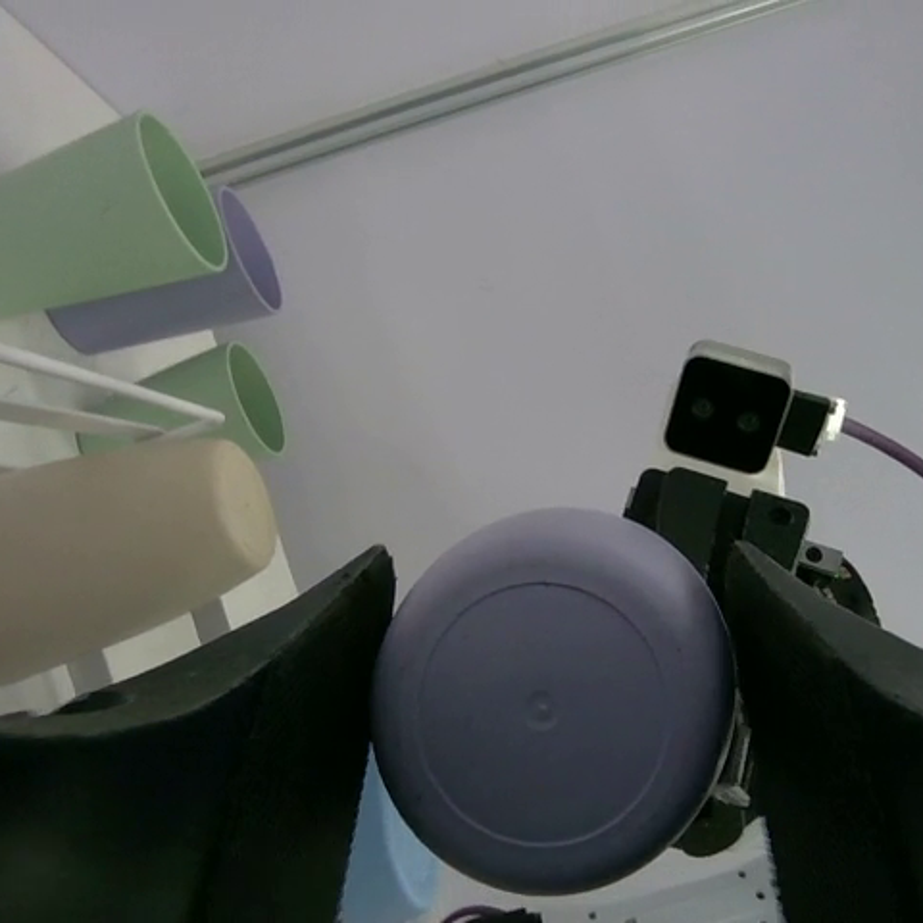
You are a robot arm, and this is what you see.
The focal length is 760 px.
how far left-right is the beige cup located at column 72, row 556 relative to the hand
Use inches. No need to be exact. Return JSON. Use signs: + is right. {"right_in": -7}
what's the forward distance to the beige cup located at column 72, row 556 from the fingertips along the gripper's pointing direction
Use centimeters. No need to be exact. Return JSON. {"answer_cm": 6}
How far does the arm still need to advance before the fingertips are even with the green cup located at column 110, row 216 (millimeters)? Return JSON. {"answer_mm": 252}
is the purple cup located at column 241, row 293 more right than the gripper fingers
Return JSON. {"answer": false}
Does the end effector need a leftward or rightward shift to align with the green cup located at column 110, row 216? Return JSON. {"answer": "left"}
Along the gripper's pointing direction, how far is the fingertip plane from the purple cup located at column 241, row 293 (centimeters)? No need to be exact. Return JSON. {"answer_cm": 31}
